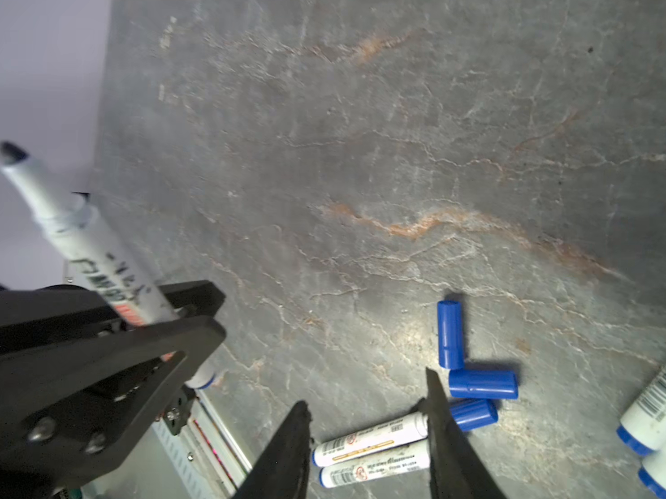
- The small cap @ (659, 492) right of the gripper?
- yes
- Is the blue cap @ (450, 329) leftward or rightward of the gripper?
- right
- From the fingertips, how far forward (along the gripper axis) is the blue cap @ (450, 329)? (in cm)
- ~6.8 centimeters
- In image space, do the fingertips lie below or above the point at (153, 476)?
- above
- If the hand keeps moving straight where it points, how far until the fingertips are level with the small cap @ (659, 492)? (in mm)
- ~6 millimeters
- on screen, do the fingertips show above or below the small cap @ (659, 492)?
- above
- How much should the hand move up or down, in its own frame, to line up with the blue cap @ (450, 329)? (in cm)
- 2.7 centimeters down
